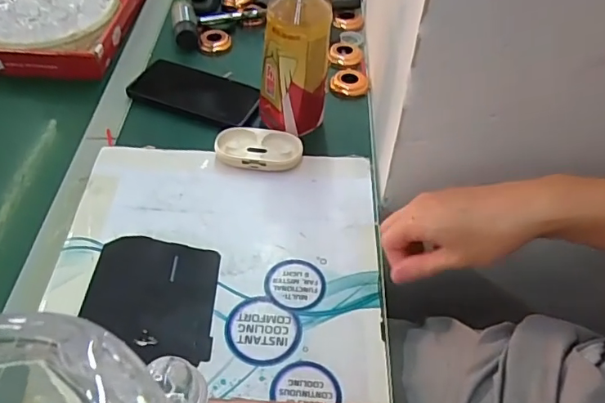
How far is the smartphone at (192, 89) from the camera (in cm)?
65.2
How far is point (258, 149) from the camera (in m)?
0.57
